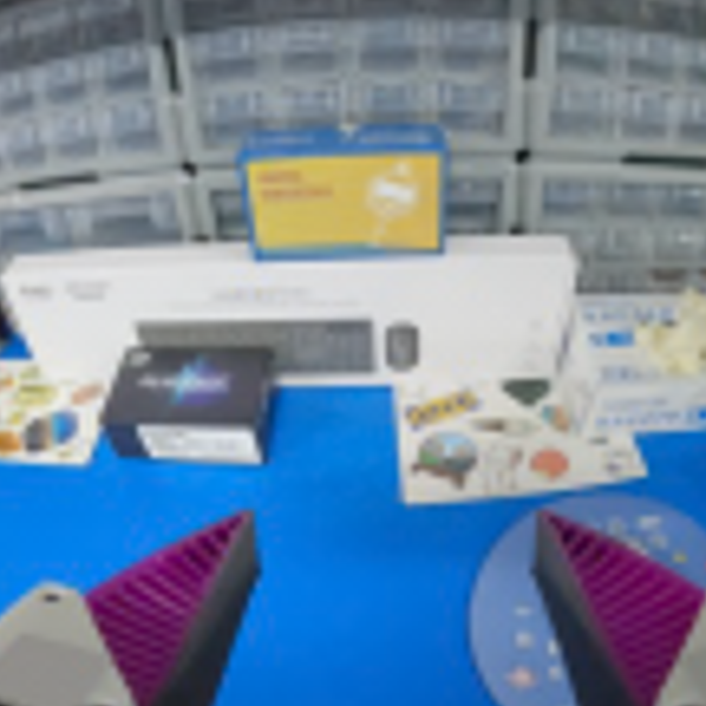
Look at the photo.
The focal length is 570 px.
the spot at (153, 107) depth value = 43.0 centimeters
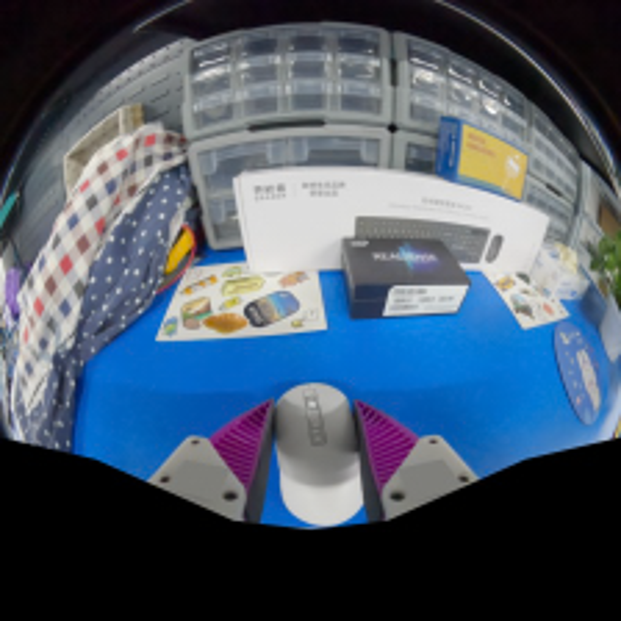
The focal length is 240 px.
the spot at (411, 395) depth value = 20.1 centimeters
